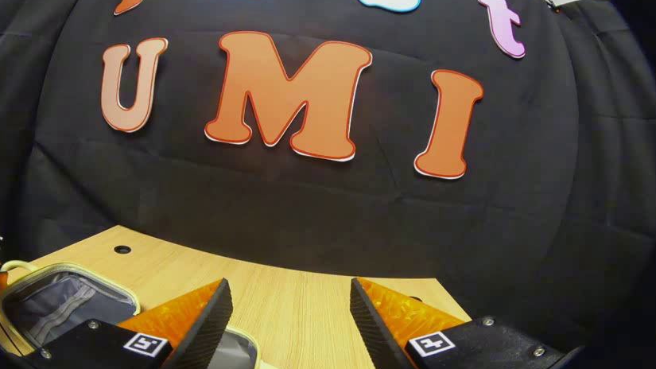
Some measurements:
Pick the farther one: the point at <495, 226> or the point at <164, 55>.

The point at <495, 226> is more distant.

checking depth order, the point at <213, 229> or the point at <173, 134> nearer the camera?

The point at <173, 134> sits closer.

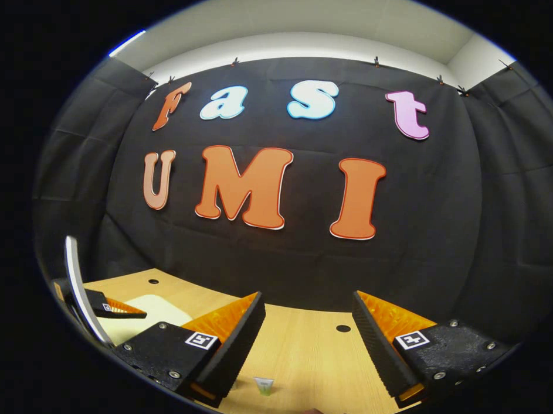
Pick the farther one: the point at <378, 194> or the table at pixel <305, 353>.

The point at <378, 194> is more distant.

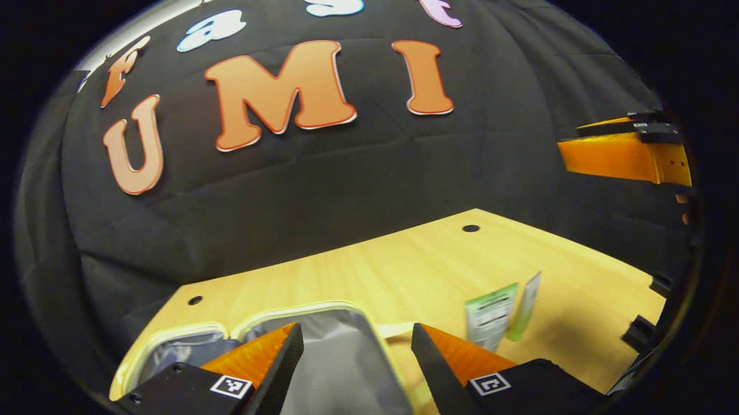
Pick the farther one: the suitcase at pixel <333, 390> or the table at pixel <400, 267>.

The table is more distant.

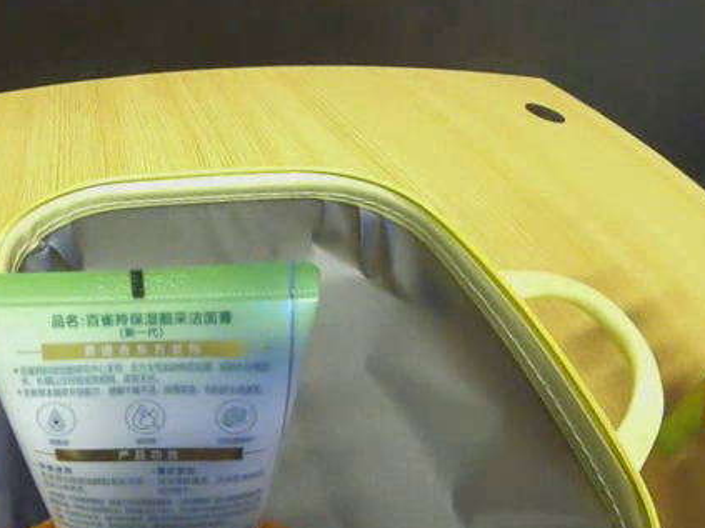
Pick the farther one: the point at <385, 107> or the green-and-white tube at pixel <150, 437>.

The point at <385, 107> is more distant.

